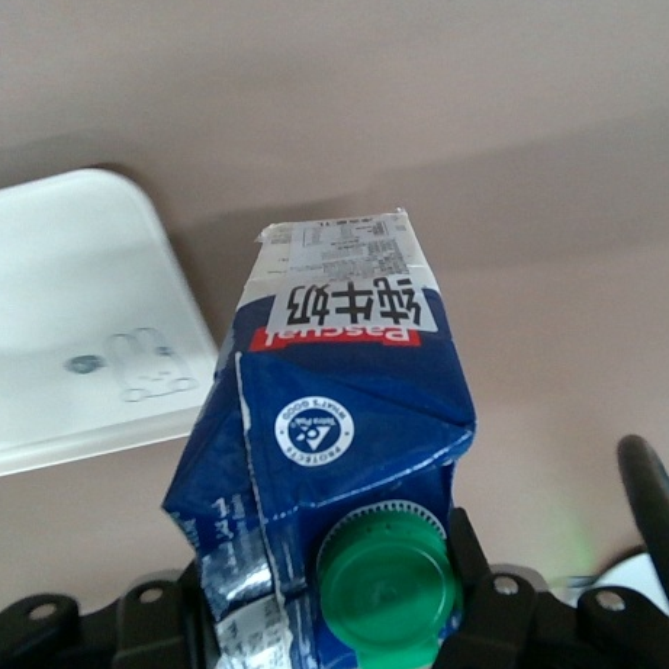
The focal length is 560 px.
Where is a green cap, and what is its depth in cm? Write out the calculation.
Pixel: (382, 584)
Edges: (321, 610), (452, 570)
Apparent size = sqrt((452 - 321)^2 + (610 - 570)^2) = 137 px
Real size ≈ 3.1 cm
Depth = focal length * real size / apparent size = 560 * 3.1 / 137 = 12.7 cm
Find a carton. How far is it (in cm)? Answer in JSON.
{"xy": [335, 412], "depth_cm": 13.2}
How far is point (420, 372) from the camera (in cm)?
14.0
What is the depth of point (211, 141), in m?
0.36
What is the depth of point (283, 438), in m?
0.13
